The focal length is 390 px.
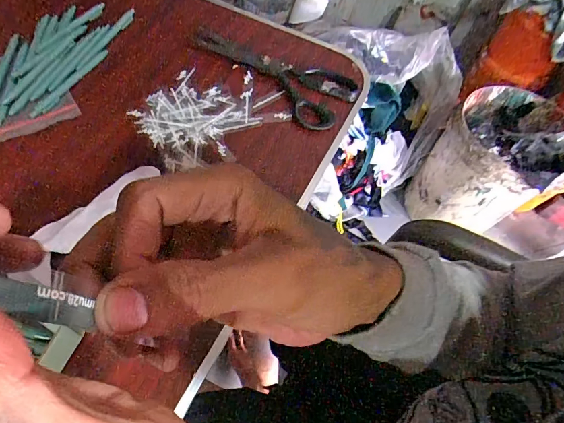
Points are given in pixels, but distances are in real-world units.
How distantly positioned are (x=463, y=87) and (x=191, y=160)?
0.886 meters

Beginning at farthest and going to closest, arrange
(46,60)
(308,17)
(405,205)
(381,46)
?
(308,17) > (405,205) > (381,46) > (46,60)

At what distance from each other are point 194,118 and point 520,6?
0.901 meters

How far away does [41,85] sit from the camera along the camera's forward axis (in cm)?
46.6

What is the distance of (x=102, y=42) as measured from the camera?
0.522 m

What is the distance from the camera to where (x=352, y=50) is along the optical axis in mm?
1092

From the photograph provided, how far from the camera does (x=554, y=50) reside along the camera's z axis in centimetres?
98.3

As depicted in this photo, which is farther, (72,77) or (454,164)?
(454,164)

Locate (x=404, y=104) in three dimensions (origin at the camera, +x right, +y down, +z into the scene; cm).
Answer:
(31.5, -28.0, 106.8)

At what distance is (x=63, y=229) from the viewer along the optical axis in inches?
14.78

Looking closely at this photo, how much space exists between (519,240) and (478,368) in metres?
1.137

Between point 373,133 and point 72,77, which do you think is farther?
point 373,133

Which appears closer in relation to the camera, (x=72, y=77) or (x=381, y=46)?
(x=72, y=77)

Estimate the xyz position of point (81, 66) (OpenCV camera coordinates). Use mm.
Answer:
(-272, -197, 502)

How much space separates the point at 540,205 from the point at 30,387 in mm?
1415

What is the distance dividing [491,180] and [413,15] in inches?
21.79

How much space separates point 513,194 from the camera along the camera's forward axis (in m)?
1.003

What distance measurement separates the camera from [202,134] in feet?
1.568

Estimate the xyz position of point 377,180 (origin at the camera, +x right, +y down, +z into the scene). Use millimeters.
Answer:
(279, -93, 1198)

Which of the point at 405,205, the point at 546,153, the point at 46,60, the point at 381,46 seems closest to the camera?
the point at 46,60

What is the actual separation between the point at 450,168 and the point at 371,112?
0.244 m

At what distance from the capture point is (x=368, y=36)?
1.067 metres

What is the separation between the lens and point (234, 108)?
0.510m
